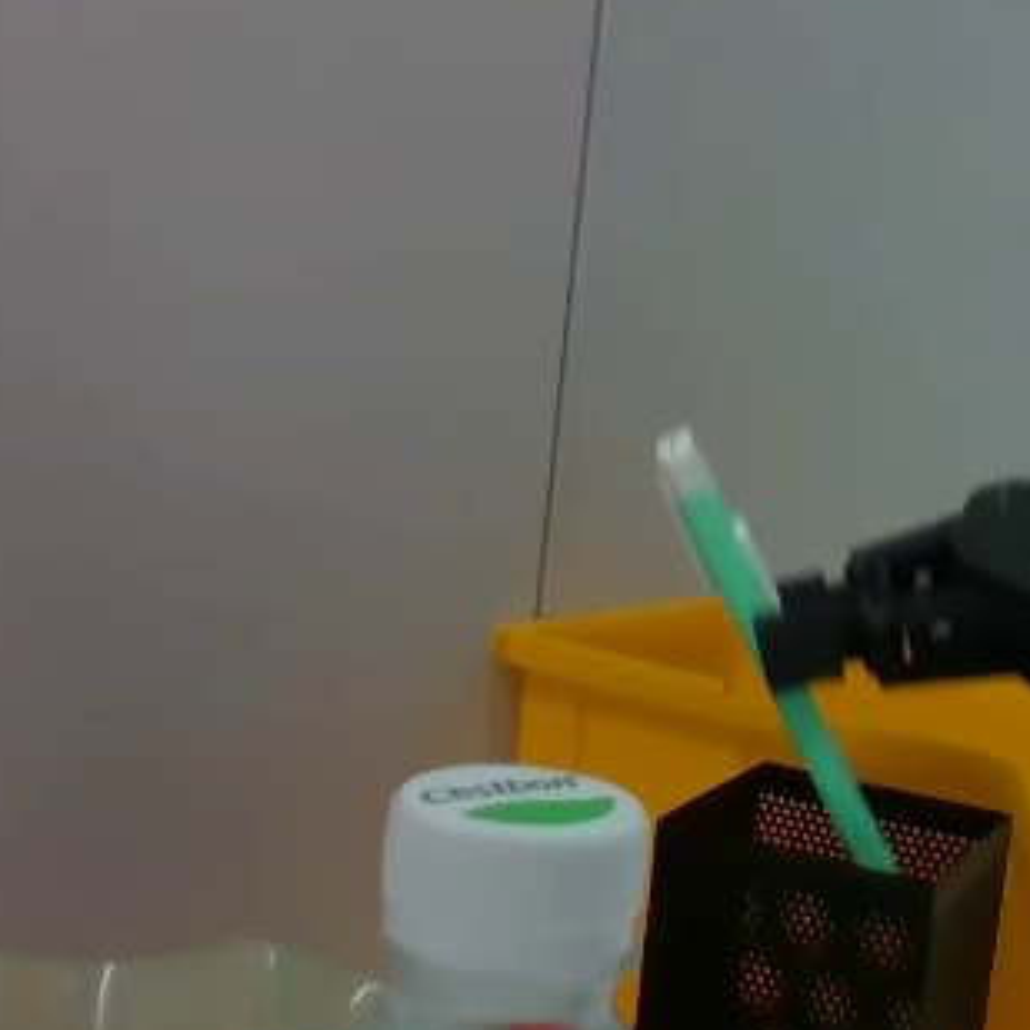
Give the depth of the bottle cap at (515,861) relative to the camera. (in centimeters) 23.2 cm
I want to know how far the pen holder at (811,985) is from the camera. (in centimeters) 47.7 cm
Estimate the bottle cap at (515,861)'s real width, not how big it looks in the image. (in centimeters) 3.0 cm
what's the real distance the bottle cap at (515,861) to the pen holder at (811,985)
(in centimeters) 25.6 cm
